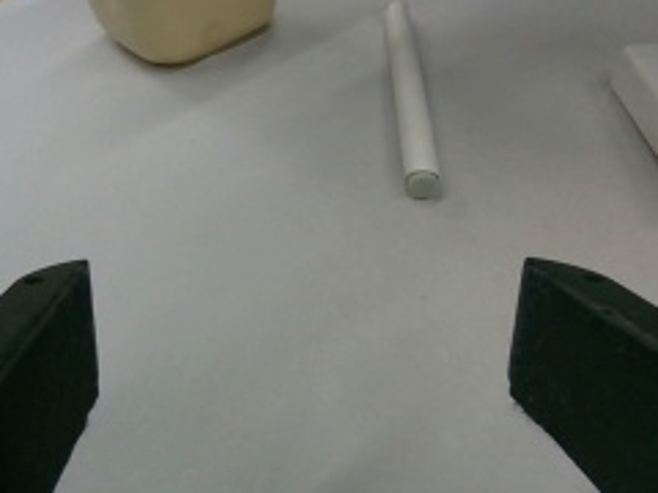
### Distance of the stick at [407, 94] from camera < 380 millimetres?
yes

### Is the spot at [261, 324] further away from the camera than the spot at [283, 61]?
no

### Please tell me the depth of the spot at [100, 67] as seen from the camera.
roughly 309 millimetres

